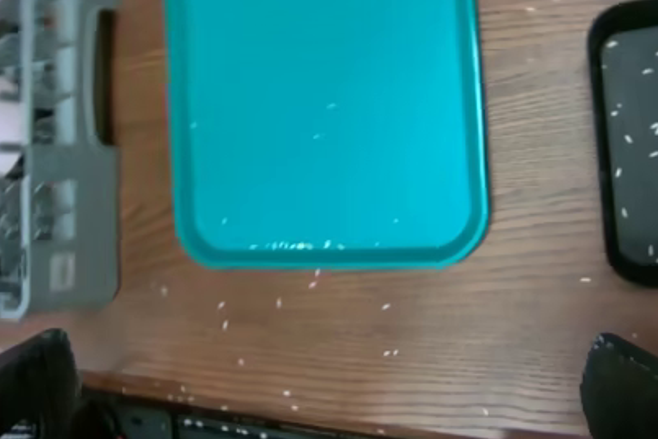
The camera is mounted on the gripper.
How far left or right should I steer the arm to line up with the black tray at <619, 119> (inches)? Format: JSON Count right as positive.
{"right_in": 8.2}

remaining fingertip advance to the black tray at <619, 119> (inches)? Format: JSON
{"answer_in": 11.3}

